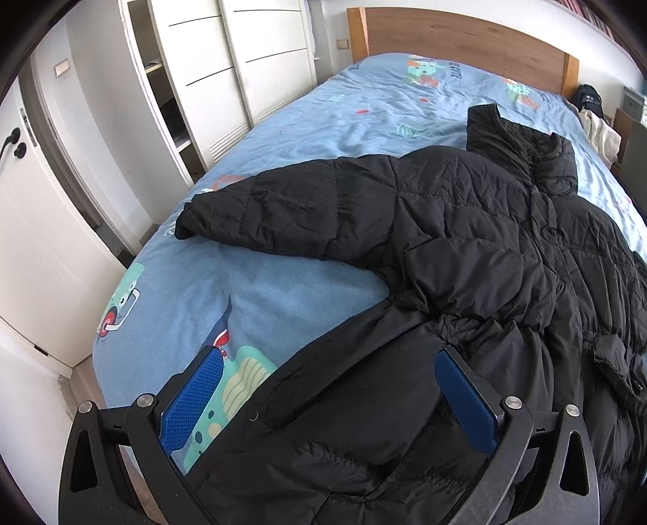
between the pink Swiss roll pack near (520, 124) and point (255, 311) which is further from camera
not in frame
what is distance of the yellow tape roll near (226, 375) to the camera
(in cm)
not in this picture
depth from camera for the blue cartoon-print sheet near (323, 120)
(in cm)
61.9
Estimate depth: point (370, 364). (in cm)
19.1
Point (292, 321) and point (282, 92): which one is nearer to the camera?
point (292, 321)
